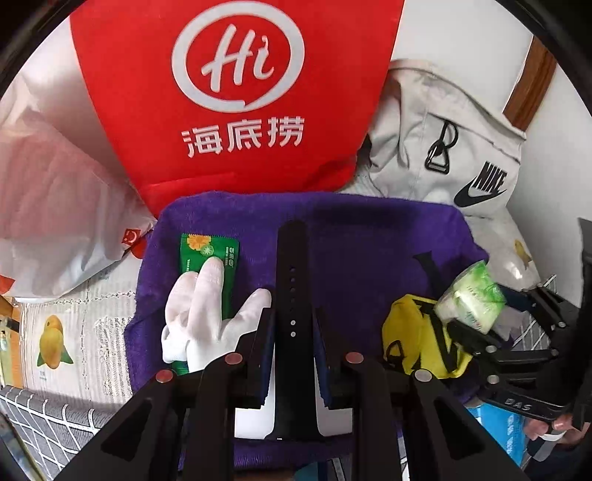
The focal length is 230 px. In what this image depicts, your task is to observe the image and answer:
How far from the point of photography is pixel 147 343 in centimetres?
12.8

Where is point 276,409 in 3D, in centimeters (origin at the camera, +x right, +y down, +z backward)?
(-0.8, 7.7, -9.6)

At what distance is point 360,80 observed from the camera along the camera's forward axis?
0.416 feet

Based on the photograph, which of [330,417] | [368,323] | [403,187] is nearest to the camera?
[330,417]

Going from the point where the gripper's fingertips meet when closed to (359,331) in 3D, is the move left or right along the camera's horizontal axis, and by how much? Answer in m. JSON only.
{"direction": "right", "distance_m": 0.058}

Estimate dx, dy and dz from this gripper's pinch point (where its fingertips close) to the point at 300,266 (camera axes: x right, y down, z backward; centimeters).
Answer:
(0.5, -2.9, -0.4)

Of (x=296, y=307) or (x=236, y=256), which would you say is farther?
(x=236, y=256)

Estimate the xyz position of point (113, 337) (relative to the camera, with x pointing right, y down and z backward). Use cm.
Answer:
(-17.0, 7.6, -15.6)

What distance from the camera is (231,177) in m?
0.192

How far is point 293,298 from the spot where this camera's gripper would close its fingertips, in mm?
13

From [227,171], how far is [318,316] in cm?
14.6

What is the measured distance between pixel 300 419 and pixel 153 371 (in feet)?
0.343

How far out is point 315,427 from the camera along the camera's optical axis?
0.298 ft

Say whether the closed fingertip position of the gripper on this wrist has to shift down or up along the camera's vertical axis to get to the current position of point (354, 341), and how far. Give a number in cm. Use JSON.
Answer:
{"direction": "down", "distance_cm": 3.6}

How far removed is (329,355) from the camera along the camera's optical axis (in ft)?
0.278

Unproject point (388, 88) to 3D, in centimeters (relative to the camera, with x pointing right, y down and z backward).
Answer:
(10.5, -18.4, -18.1)

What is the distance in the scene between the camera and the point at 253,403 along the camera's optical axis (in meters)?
0.067

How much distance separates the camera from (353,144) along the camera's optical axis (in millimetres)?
186

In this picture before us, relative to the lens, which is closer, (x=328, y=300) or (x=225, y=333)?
(x=225, y=333)

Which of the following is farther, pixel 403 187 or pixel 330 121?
pixel 403 187

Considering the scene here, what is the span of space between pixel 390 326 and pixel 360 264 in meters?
0.066

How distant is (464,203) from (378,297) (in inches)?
7.25

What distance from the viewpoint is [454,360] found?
0.154 metres

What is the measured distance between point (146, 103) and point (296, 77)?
0.346 ft

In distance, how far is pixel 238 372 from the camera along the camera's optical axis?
0.075 metres

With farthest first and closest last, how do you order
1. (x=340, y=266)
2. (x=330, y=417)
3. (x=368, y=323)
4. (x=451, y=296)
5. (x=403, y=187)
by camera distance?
(x=403, y=187) → (x=340, y=266) → (x=368, y=323) → (x=451, y=296) → (x=330, y=417)

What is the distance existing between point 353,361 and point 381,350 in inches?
4.59
